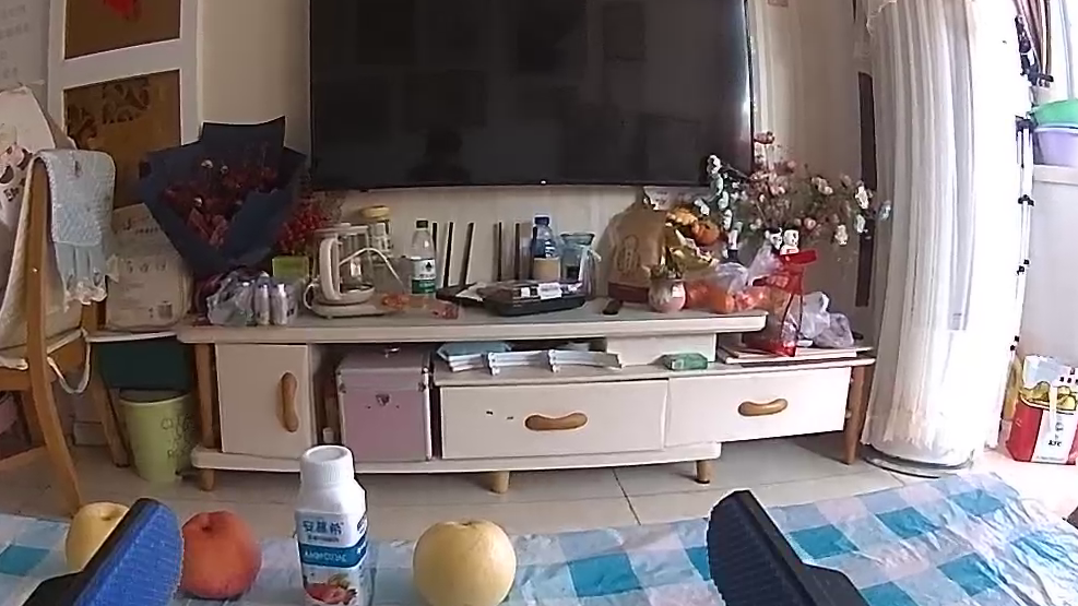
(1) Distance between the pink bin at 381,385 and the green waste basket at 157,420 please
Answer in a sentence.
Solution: The 3D distance between the pink bin at 381,385 and the green waste basket at 157,420 comes to 0.64 m.
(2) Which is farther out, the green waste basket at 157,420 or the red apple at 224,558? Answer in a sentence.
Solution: When the green waste basket at 157,420 and the red apple at 224,558 are compared by camera distance, the farther is the green waste basket.
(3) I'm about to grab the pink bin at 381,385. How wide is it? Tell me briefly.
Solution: The pink bin at 381,385 measures 0.21 m across.
